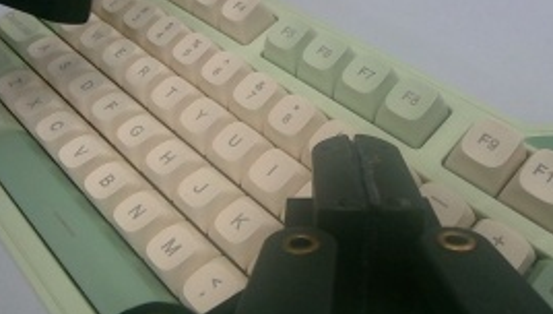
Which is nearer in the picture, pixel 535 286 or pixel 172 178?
pixel 535 286

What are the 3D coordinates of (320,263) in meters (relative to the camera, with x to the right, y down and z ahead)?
(0.007, 0.016, 0.066)

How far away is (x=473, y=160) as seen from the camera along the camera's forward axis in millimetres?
126

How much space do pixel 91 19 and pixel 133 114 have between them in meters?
0.067

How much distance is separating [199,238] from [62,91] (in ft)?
0.321

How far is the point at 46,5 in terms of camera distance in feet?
0.528

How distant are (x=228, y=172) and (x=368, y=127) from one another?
0.049 m

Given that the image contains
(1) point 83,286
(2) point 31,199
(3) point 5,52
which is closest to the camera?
(1) point 83,286

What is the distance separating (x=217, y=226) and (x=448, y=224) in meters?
0.067

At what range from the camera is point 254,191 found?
0.471 feet

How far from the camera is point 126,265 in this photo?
5.44 inches

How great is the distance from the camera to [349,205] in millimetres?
74

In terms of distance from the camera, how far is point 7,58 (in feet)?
0.681

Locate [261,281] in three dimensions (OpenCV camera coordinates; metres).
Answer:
(-0.002, 0.018, 0.063)

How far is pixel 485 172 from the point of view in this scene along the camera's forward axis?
0.124m

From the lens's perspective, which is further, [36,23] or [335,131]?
[36,23]

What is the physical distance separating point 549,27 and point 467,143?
120 mm

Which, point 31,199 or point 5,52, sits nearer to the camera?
point 31,199

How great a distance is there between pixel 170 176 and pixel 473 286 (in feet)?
0.368

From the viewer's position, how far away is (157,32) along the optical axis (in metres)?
0.194

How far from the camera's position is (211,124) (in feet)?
0.525

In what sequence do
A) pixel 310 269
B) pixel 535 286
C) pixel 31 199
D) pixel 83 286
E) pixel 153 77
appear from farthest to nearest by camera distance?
1. pixel 153 77
2. pixel 31 199
3. pixel 83 286
4. pixel 535 286
5. pixel 310 269

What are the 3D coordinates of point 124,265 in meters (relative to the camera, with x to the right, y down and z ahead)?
(-0.045, 0.033, 0.138)
